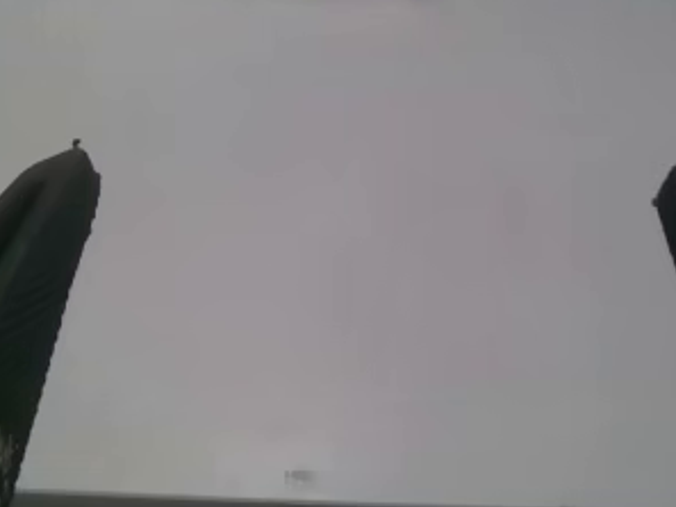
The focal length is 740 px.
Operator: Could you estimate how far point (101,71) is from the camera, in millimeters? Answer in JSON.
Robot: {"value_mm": 388}
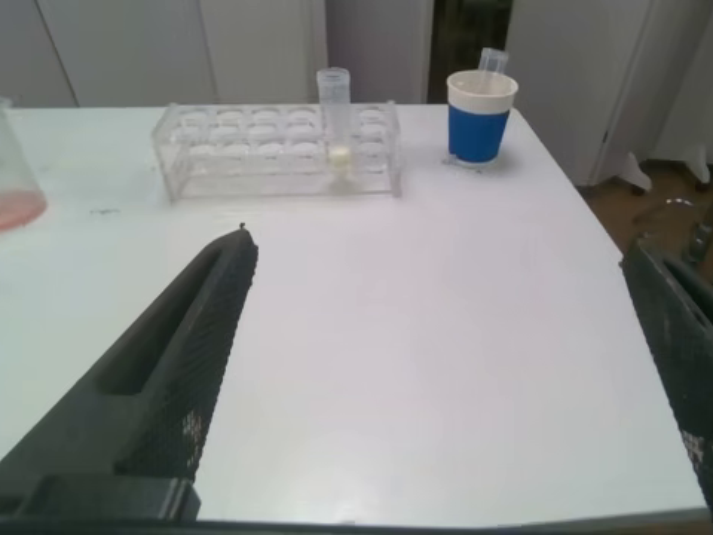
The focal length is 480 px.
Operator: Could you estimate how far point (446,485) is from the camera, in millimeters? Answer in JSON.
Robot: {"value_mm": 278}
